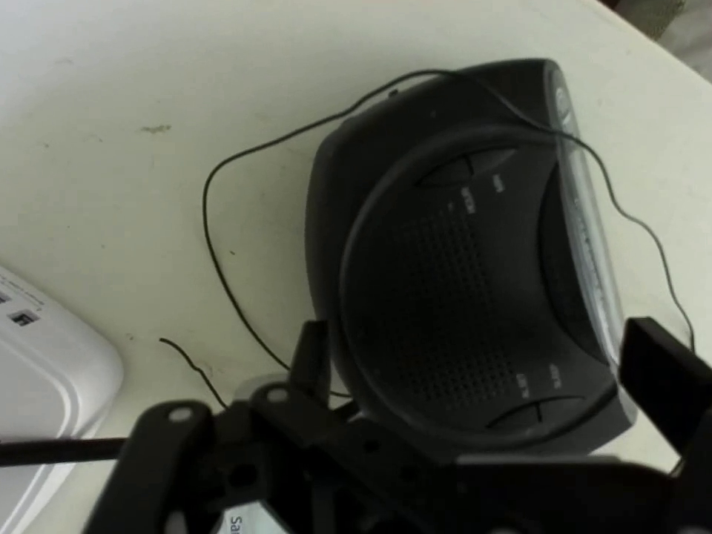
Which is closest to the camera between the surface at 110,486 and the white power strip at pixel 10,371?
The surface at 110,486 is closer to the camera.
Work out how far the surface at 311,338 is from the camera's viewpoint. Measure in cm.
Roughly 14.3 cm.
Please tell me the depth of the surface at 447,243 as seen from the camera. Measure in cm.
It's about 15.4 cm away.
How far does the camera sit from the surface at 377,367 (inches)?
Roughly 6.4 in from the viewpoint.
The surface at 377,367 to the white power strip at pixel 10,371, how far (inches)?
Somewhere around 4.1 in.
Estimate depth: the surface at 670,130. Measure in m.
Close to 0.205 m.
